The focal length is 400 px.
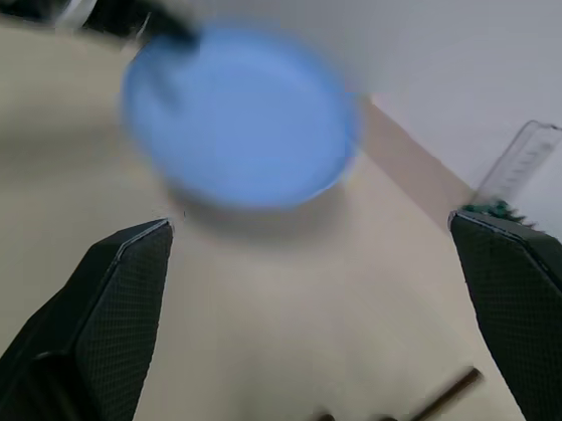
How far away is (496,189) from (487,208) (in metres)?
0.058

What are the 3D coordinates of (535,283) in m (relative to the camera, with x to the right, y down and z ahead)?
(0.044, 0.013, 0.069)

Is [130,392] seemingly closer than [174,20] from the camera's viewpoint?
Yes

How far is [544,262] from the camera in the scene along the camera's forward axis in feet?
0.227

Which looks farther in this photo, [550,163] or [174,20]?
[550,163]

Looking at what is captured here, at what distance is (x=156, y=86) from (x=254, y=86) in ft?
0.287

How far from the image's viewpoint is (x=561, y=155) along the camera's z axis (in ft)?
1.895

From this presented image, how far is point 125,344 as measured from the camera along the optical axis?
71 millimetres

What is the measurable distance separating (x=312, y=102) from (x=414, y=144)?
428 mm

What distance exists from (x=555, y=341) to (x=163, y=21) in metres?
0.318

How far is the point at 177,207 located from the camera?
34.3cm

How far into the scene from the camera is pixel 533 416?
70 millimetres

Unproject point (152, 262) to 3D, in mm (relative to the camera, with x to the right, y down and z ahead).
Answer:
(-28, 12, 87)

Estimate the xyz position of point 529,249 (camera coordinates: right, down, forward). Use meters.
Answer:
(0.045, 0.007, 0.073)

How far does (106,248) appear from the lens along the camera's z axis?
74 millimetres

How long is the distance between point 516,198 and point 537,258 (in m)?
0.651

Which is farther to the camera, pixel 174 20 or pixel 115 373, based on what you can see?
pixel 174 20

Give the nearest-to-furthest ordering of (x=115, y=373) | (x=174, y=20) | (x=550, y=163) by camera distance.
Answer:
(x=115, y=373), (x=174, y=20), (x=550, y=163)

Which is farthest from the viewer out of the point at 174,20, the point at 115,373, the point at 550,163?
the point at 550,163

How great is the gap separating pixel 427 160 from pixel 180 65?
506mm

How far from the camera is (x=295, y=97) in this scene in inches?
14.58

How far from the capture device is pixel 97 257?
72mm

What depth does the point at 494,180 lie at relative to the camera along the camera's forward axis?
24.47 inches
